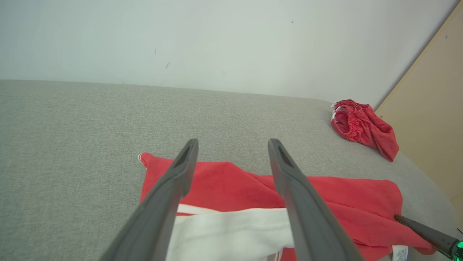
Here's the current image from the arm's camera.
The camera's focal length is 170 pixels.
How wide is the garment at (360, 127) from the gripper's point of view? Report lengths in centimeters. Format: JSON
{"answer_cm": 7.7}
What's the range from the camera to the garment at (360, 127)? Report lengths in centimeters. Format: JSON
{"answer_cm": 39.7}
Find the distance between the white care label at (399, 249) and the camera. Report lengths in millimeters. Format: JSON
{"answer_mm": 232}
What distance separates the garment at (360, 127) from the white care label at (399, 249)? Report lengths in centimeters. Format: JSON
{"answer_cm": 25.5}
